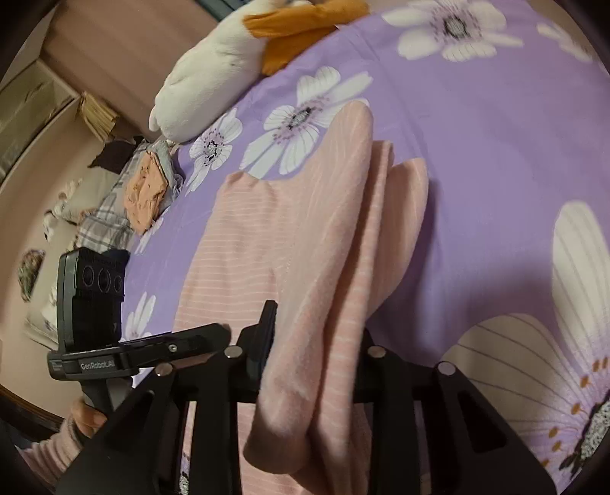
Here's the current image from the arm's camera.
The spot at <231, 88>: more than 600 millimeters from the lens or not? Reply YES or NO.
NO.

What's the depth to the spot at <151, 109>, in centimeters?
Around 112.3 centimeters.

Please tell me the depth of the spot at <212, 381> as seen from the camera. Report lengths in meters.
About 0.062 meters from the camera.

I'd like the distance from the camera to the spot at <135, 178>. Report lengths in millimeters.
About 586 millimeters.

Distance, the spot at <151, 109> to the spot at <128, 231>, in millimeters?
My estimate is 916 millimeters.

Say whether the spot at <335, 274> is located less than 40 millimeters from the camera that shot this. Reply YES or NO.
NO.

